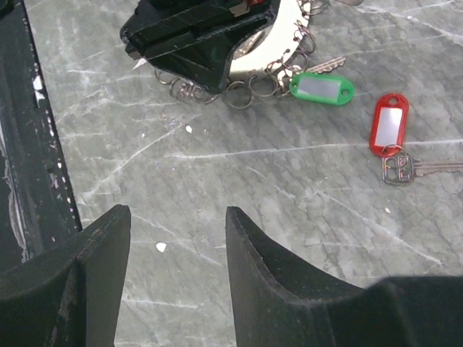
Seen from the wrist camera, if the arm fetches the red tag near (x=393, y=106) and brings it back to the gripper's starting point, is the trip back a move to the left?
(1) yes
(2) no
Answer: (1) yes
Would pushing the small key near (x=327, y=66) toward the gripper mean moving it leftward in the camera's view?
(1) yes
(2) no
Answer: (1) yes
